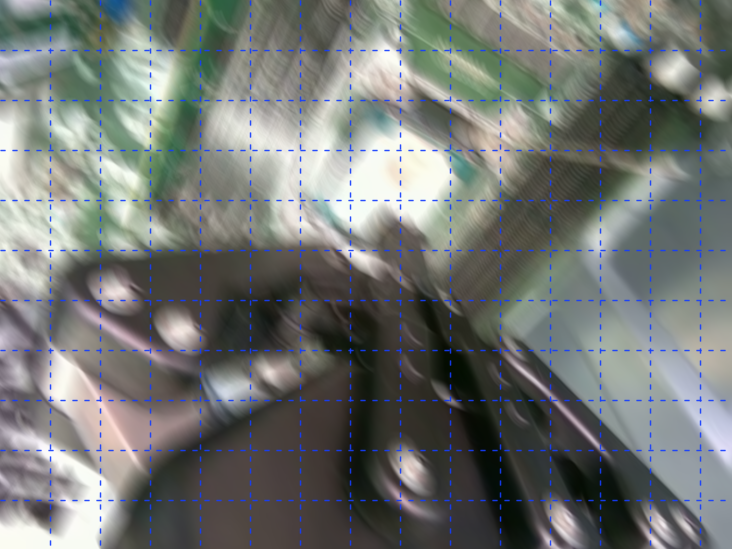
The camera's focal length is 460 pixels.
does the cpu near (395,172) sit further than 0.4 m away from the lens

nope

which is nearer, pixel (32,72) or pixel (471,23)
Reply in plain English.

I'd say pixel (32,72).

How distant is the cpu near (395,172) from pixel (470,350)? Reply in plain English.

0.098 m or so.

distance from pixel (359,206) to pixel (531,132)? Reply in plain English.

I'd say 0.074 m.

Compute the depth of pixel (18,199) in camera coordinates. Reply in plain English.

Looks like 0.195 m.

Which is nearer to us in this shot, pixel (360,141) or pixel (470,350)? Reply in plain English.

That would be pixel (470,350).

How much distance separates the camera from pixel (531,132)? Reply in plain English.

Looks like 0.178 m.

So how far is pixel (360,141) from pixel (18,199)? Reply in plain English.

I'd say 0.152 m.

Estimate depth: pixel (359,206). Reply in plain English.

The depth is 0.189 m.

